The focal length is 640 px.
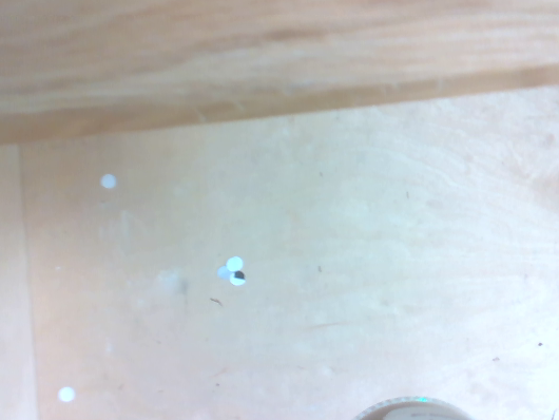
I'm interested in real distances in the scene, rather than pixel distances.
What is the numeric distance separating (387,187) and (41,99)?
0.216m

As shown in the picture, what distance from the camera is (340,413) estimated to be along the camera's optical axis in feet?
1.144

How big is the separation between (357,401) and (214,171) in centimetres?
14.8

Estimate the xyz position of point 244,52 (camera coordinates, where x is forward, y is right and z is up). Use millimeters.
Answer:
(176, -10, 43)

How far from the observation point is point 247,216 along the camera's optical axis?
35.4cm

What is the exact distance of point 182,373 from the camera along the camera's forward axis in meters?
0.351

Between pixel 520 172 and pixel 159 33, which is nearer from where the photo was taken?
pixel 159 33

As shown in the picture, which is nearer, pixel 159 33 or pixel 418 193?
pixel 159 33

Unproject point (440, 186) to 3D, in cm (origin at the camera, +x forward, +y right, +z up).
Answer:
(34.9, 8.8, 1.3)

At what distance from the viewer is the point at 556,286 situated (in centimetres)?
34.4

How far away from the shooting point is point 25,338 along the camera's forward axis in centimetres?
35.1

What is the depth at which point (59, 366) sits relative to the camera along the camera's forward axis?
13.84 inches

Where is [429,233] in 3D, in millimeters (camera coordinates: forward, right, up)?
(350, 82, -13)

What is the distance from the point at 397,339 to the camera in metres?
0.348

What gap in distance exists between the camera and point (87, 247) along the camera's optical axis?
35.3 cm

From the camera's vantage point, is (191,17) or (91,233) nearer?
(191,17)

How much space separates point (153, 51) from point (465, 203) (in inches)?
8.77

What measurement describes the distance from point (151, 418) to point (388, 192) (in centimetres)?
18.0

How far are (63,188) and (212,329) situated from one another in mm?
113

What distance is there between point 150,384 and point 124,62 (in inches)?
8.80

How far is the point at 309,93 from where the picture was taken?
177 mm
